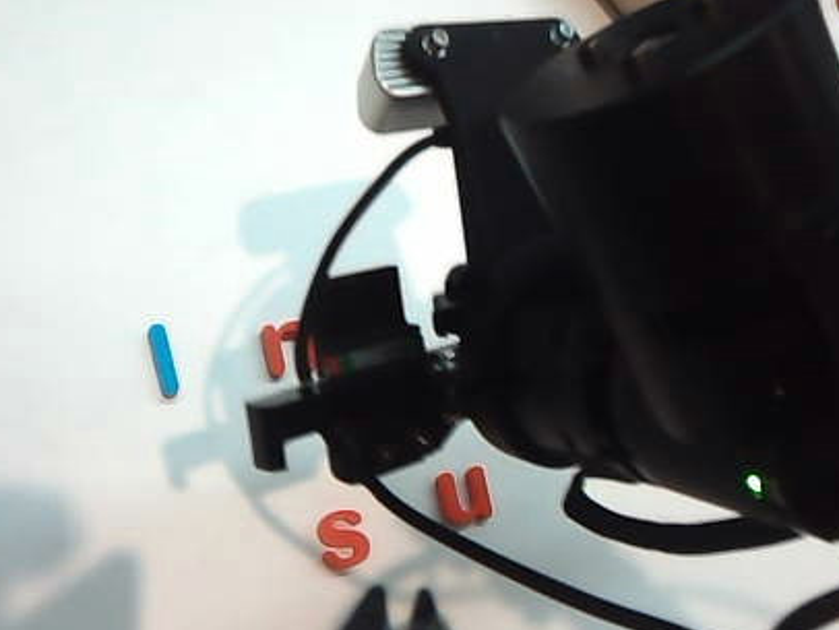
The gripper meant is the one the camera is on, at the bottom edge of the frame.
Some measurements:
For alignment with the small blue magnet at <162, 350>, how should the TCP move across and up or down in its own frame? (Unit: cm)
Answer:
13.1 centimetres to the left and 15.0 centimetres down
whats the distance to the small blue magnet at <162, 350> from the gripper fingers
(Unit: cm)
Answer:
32.8 centimetres
